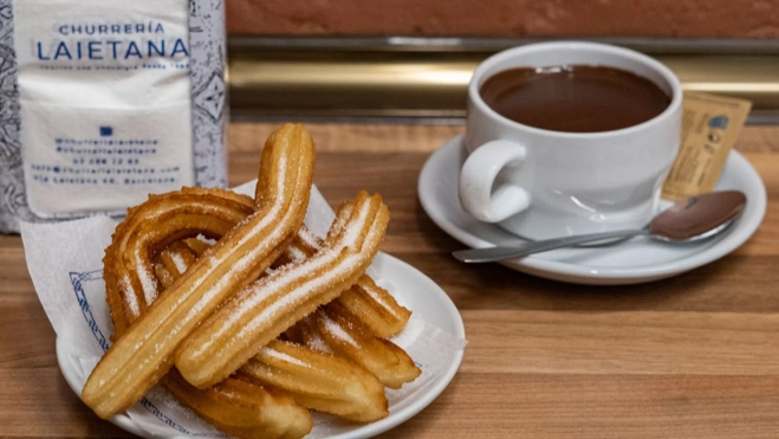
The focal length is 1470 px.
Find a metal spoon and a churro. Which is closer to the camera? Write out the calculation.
Metal spoon: at (660, 228), depth ≈ 67.0 cm
Churro: at (209, 278), depth ≈ 56.7 cm
Comparison: 56.7 < 67.0
Closer: churro
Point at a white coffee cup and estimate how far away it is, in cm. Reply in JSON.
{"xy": [566, 160], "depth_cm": 64.3}
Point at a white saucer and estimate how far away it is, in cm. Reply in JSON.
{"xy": [591, 258], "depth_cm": 65.9}
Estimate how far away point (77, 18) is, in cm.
64.3
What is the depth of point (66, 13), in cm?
64.2
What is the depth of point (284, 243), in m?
0.59
